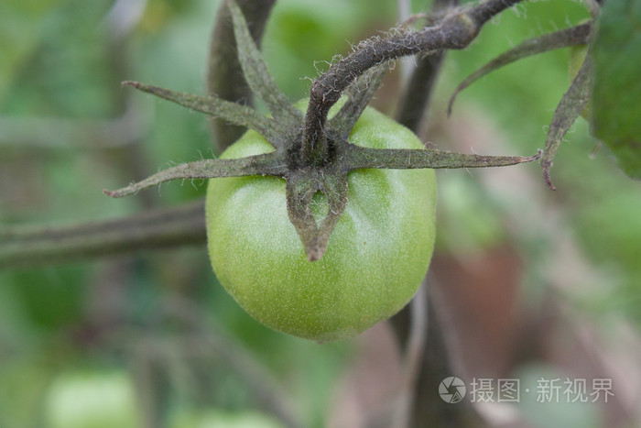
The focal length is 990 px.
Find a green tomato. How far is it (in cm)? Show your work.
Position in the image: (351, 255)
Edges: (213, 268), (433, 216)
Apparent size = sqrt((433 - 213)^2 + (268 - 216)^2) = 226 px
Actual size ≈ 3.9 cm
Depth = focal length * actual size / apparent size = 990 * 3.9 / 226 = 17.1 cm
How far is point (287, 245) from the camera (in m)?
0.17
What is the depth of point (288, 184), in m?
0.17
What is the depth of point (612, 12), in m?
0.14
